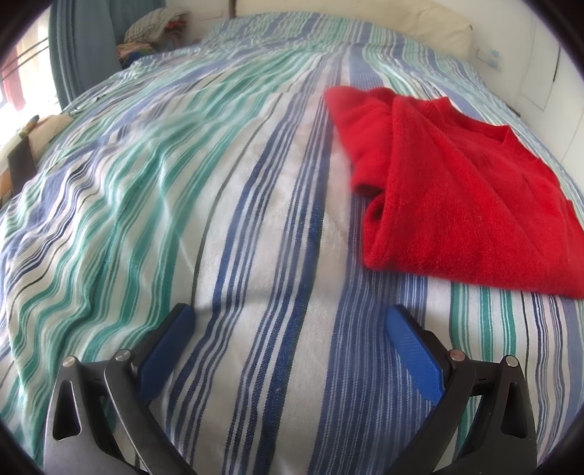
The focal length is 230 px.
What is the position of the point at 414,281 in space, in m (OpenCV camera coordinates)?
(0.057, 0.020, 0.093)

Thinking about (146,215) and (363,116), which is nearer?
(146,215)

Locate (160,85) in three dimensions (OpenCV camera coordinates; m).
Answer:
(-0.241, -0.282, 0.296)

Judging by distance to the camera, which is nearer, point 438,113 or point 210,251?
point 210,251

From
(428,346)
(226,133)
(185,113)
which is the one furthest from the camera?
(185,113)

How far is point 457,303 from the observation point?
0.084 meters

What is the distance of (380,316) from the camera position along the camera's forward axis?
8.4 centimetres

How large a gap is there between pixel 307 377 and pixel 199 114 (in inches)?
8.96

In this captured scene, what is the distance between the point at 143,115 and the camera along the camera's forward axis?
0.199 m

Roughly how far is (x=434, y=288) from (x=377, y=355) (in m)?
0.044

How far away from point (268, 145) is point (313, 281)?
0.103 metres

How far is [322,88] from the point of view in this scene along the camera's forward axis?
0.760ft

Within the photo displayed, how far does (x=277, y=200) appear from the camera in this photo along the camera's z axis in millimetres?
115

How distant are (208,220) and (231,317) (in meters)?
0.050

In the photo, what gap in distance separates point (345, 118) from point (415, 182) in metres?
0.087

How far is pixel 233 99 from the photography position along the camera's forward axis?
20.5cm

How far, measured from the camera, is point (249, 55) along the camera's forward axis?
412 mm

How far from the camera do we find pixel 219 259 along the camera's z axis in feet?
0.307

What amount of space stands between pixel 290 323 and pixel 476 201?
0.113 meters

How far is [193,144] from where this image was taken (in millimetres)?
147

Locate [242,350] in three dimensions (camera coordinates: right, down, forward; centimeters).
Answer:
(-1.7, 4.0, 7.2)

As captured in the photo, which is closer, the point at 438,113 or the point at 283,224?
the point at 283,224

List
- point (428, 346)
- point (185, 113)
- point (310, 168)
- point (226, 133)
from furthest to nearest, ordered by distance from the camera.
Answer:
point (185, 113), point (226, 133), point (310, 168), point (428, 346)
